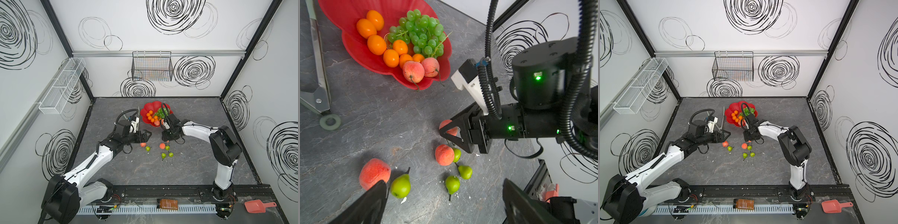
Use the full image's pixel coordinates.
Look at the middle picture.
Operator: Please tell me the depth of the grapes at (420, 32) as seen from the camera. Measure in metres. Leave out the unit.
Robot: 0.301
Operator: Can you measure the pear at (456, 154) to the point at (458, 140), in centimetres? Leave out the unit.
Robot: 5.5
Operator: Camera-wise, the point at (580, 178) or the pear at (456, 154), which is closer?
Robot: pear at (456, 154)
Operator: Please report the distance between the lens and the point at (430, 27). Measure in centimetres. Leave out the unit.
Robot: 29.0
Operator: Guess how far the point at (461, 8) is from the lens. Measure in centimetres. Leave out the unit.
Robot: 56.2
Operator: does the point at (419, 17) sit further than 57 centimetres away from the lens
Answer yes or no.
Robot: No
